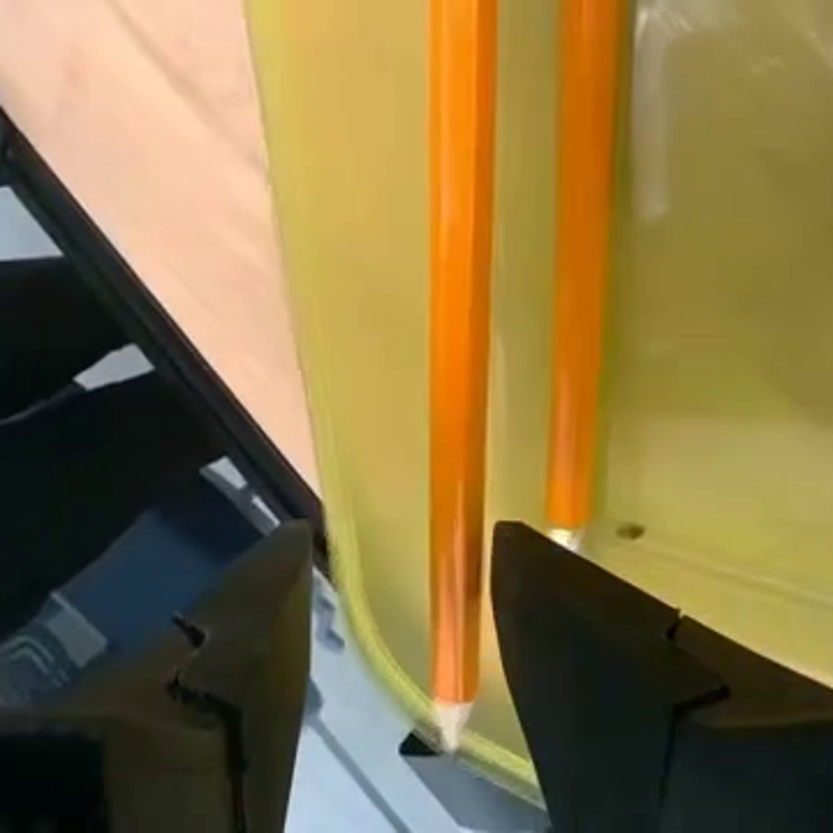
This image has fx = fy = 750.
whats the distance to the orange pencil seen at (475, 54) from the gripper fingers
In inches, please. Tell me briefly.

Around 2.6 inches, I'd say.

